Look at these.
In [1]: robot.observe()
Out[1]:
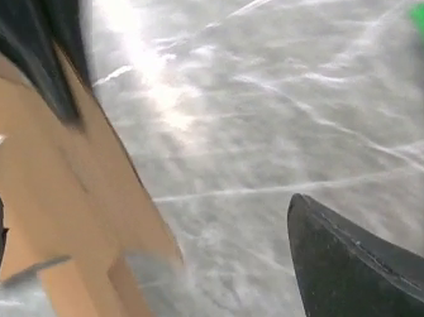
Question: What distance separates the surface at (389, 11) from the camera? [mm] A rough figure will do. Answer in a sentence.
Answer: From the lens, the surface at (389, 11) is about 515 mm away.

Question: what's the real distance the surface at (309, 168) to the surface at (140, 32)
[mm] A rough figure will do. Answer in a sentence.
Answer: The surface at (309, 168) and the surface at (140, 32) sit about 214 mm from each other.

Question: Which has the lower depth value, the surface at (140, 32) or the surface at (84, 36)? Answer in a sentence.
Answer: In the comparison between the surface at (140, 32) and the surface at (84, 36), the closer to the camera is the surface at (84, 36).

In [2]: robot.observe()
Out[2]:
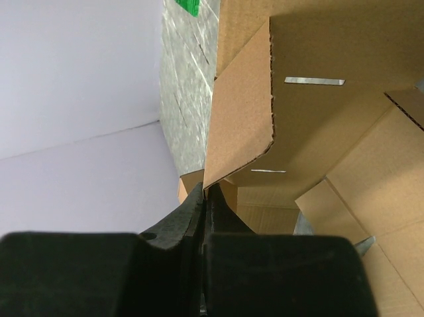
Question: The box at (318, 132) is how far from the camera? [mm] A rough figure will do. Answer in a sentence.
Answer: The distance between the lens and the box at (318, 132) is 174 mm.

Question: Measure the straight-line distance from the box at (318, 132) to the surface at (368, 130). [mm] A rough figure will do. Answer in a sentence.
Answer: The estimated distance from the surface at (368, 130) to the box at (318, 132) is 33 mm.

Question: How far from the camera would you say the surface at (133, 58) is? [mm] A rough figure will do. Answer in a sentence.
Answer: The camera sees the surface at (133, 58) at a depth of 665 mm.

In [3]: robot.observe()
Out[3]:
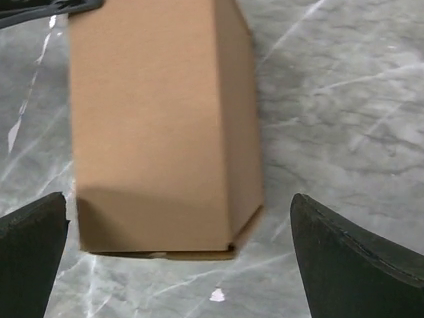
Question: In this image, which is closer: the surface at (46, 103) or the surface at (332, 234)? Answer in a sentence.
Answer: Between the surface at (46, 103) and the surface at (332, 234), the one closer to the camera is the surface at (332, 234).

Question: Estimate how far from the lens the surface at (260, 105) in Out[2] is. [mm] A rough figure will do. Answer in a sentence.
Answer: From where the picture was taken, the surface at (260, 105) in Out[2] is about 91 mm away.

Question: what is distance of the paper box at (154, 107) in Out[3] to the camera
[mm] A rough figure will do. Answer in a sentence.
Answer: The paper box at (154, 107) in Out[3] has a depth from the camera of 145 mm.

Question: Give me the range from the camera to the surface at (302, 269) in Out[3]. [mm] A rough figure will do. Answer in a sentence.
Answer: The surface at (302, 269) in Out[3] has a depth from the camera of 137 mm.

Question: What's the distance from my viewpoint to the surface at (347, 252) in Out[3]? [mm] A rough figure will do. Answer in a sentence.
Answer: The distance between the lens and the surface at (347, 252) in Out[3] is 96 mm.

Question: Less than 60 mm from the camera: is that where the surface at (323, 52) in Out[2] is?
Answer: No.

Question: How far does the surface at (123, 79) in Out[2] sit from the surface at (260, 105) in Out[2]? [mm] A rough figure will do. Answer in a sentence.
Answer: The segment joining the surface at (260, 105) in Out[2] and the surface at (123, 79) in Out[2] has a length of 709 mm.

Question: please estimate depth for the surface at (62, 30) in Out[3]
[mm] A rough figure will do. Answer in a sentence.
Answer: In camera coordinates, the surface at (62, 30) in Out[3] has a depth of 262 mm.

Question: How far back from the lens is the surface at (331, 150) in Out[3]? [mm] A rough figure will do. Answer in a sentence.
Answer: The distance between the camera and the surface at (331, 150) in Out[3] comes out to 237 mm.

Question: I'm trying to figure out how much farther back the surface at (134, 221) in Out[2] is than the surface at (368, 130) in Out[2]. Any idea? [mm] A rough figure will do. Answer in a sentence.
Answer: With the surface at (368, 130) in Out[2] set to zero depth, the surface at (134, 221) in Out[2] sits at 623 mm.

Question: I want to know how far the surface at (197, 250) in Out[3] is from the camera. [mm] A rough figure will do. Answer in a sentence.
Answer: The surface at (197, 250) in Out[3] appears at a camera distance of 141 mm.

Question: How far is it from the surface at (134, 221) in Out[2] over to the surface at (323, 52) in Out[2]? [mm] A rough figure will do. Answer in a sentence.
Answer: Going straight from the surface at (134, 221) in Out[2] to the surface at (323, 52) in Out[2] covers 779 mm.

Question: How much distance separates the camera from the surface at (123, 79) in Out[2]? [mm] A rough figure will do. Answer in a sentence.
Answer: The distance between the camera and the surface at (123, 79) in Out[2] comes out to 715 mm.

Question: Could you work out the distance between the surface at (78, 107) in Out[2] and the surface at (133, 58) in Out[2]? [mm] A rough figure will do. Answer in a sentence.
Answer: Between the surface at (78, 107) in Out[2] and the surface at (133, 58) in Out[2], the distance is 225 mm.

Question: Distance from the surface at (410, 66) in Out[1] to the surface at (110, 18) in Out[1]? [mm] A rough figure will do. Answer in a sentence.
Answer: Between the surface at (110, 18) in Out[1] and the surface at (410, 66) in Out[1], the distance is 302 mm.

